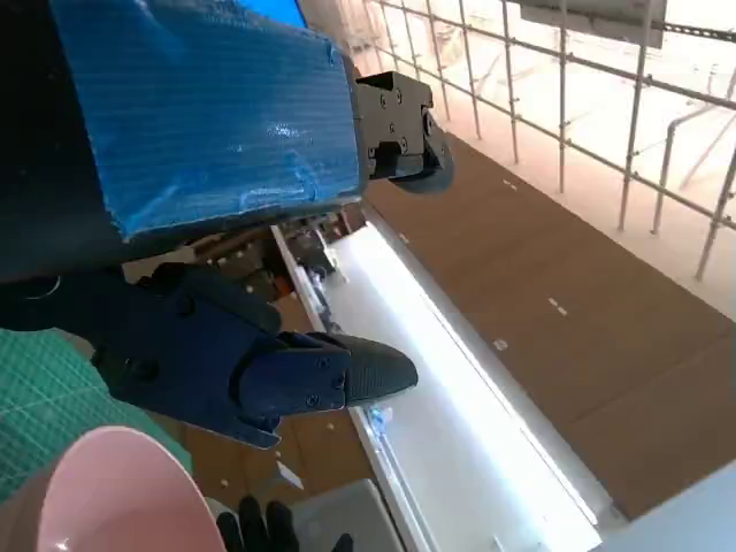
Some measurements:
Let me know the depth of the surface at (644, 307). 178.2 centimeters
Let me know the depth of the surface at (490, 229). 238.9 centimeters
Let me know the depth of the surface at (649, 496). 132.8 centimeters
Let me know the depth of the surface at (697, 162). 248.9 centimeters
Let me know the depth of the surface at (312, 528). 130.2 centimeters
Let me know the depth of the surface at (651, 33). 239.8 centimeters
